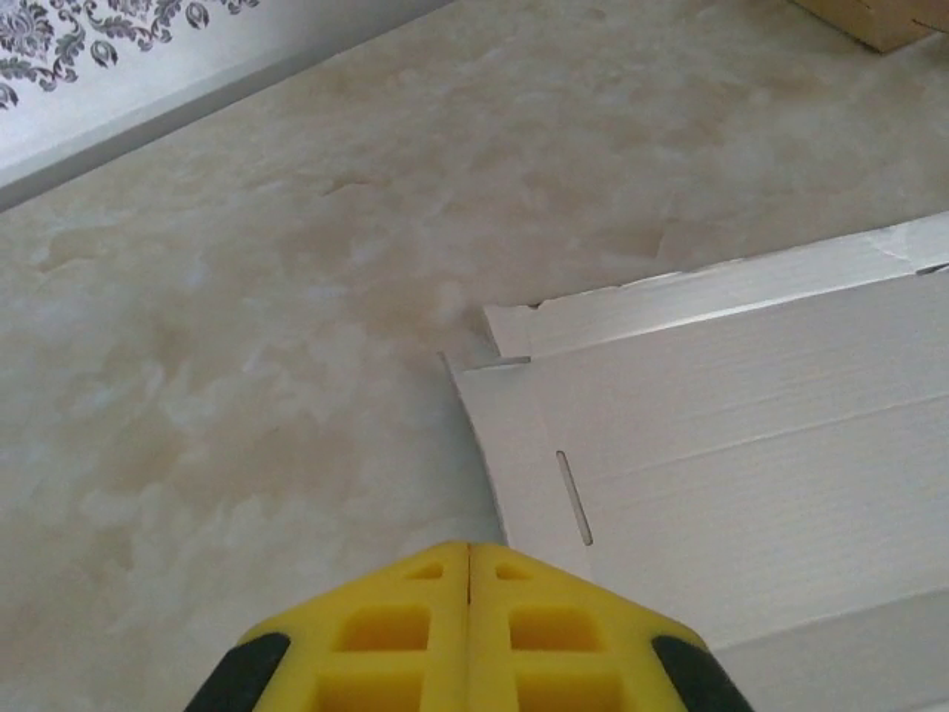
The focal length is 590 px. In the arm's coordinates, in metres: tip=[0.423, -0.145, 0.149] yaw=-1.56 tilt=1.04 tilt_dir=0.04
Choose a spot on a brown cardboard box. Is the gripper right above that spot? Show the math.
Brown cardboard box: pixel (884, 25)
Where the gripper would land: (482, 665)
Error right in the image ≈ 0.250 m
Error up in the image ≈ 0.347 m
Image right, in the arm's axes = (cos(yaw), sin(yaw)) = (cos(-1.56), sin(-1.56)) = (0.011, -1.000)
Image up, in the arm's axes = (-sin(yaw), cos(yaw)) = (1.000, 0.011)
Move = error right * image right + error up * image up = 0.250 * (0.011, -1.000) + 0.347 * (1.000, 0.011) = (0.350, -0.246) m
Goal = tip + move = (0.423, -0.145) + (0.350, -0.246) = (0.773, -0.391) m
Length of the move = sqrt(0.350^2 + (-0.246)^2) = 0.428 m
Lined up (within 0.02 m)? 0.428 >= 0.02, so no
